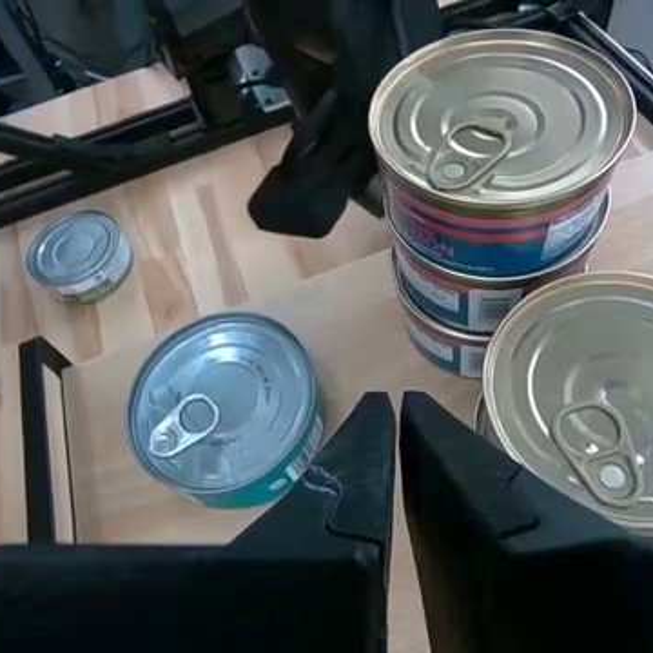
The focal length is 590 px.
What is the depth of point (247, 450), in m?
0.247
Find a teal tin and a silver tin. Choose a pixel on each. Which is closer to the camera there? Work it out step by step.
Teal tin: pixel (225, 410), depth ~ 25.7 cm
Silver tin: pixel (80, 256), depth ~ 52.2 cm
Comparison: 25.7 < 52.2
Answer: teal tin
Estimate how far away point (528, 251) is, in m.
0.197
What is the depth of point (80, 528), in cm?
26.9
